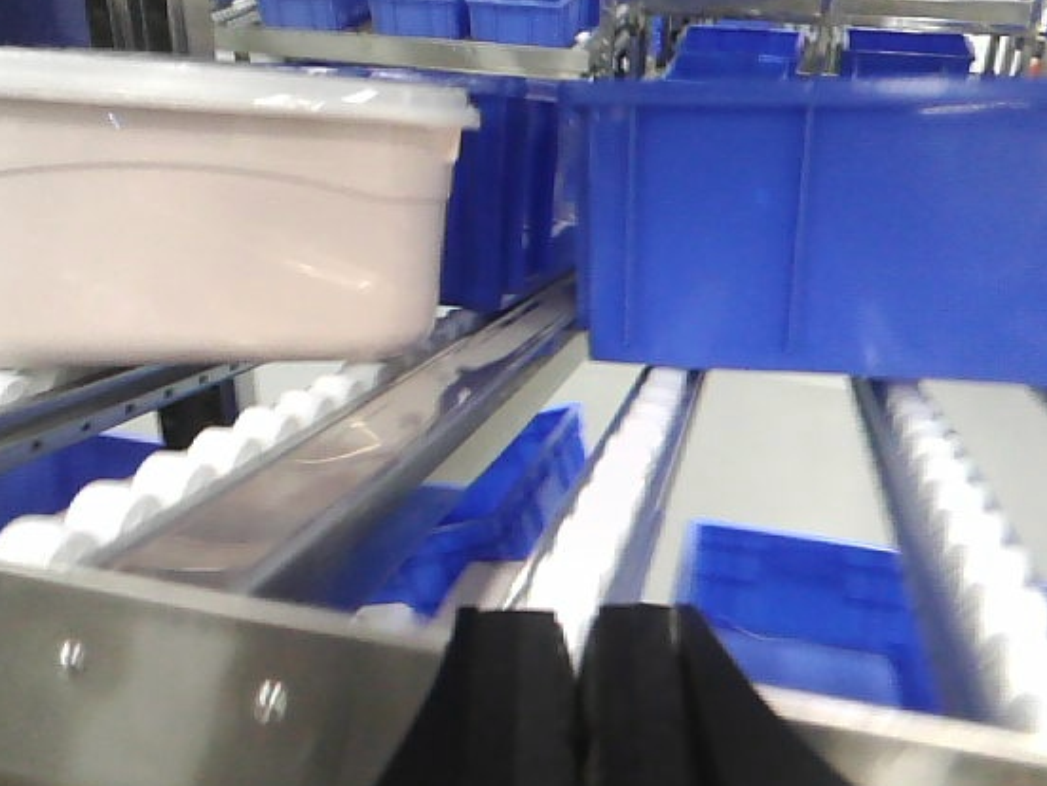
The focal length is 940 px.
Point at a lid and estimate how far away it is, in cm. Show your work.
Position in the image: (69, 76)
Opposite edges: (218, 113), (221, 66)
Size in the image = √((221 - 218)² + (113 - 66)²) = 47 px
Real size ≈ 2.2 cm
Distance from the camera = focal length × real size / size in the image = 940 × 2.2 / 47 = 44.0 cm
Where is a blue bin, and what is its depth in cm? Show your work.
Position in the image: (854, 245)
Opposite edges: (866, 374), (875, 82)
Size in the image = √((875 - 866)² + (374 - 82)²) = 292 px
Real size ≈ 16.4 cm
Distance from the camera = focal length × real size / size in the image = 940 × 16.4 / 292 = 52.8 cm
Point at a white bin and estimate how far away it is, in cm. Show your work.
Position in the image: (165, 209)
Opposite edges: (220, 65), (220, 357)
Size in the image = 357 - 65 = 292 px
Real size ≈ 14.7 cm
Distance from the camera = focal length × real size / size in the image = 940 × 14.7 / 292 = 47.3 cm
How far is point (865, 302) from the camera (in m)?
0.551
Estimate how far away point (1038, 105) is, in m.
0.496
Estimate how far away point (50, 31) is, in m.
0.888
